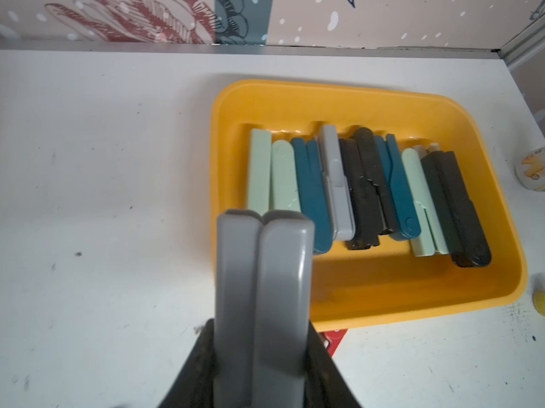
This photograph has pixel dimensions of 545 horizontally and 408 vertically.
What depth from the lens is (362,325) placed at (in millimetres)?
213

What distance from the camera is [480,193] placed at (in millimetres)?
315

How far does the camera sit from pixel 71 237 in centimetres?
23.3

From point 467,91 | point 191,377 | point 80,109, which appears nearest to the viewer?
point 191,377

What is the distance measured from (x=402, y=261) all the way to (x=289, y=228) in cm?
30.9

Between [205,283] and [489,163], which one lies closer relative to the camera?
[205,283]

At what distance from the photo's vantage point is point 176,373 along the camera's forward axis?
0.227 meters

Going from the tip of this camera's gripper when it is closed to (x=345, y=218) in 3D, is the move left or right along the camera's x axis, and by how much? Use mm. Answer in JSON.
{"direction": "right", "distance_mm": 92}

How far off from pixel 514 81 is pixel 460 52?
0.397ft

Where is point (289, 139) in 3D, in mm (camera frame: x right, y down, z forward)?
(23, -86, 325)

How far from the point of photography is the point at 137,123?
28.4 cm

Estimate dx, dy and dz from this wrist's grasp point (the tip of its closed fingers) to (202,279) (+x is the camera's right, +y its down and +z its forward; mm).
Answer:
(-73, 31, 159)

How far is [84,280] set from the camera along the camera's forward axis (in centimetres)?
22.6

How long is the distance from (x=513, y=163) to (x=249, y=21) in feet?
1.672

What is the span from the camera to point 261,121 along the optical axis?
0.307 m

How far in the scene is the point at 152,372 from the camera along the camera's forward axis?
22.2 centimetres

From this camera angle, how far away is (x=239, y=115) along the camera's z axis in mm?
290

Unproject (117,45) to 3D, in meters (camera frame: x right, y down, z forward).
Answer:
(-0.231, -0.221, 0.322)

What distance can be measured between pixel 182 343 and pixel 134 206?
0.151m

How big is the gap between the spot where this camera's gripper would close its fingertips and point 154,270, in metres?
0.195

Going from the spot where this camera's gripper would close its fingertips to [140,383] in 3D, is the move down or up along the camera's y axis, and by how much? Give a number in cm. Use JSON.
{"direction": "down", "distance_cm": 11.5}

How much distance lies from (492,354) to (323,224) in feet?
0.920

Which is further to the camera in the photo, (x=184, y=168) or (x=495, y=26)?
(x=495, y=26)

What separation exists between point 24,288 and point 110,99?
0.725ft

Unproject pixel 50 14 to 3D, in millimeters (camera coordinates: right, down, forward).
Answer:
(-297, -237, 280)

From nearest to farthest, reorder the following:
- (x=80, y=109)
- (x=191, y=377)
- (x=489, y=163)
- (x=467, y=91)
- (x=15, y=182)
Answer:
(x=191, y=377) < (x=15, y=182) < (x=80, y=109) < (x=489, y=163) < (x=467, y=91)

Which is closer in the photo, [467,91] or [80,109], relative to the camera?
[80,109]
